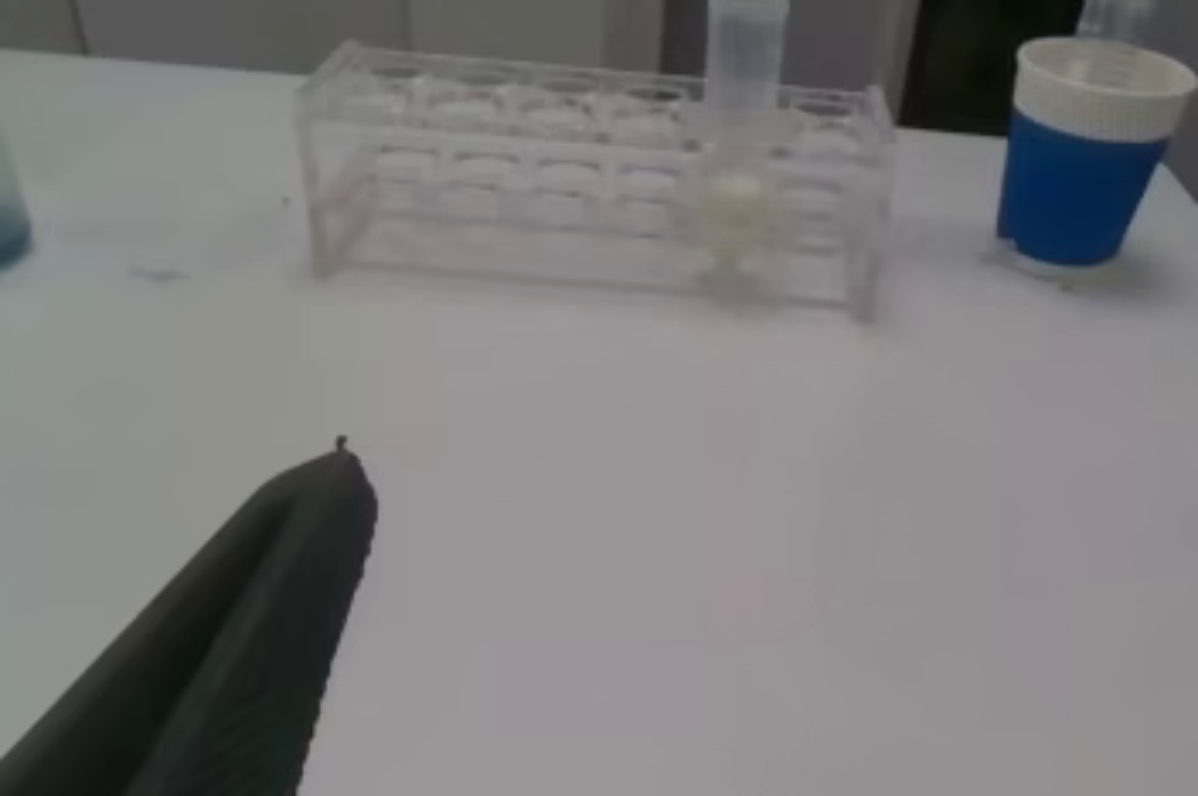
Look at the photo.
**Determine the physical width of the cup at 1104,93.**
About 6.2 centimetres

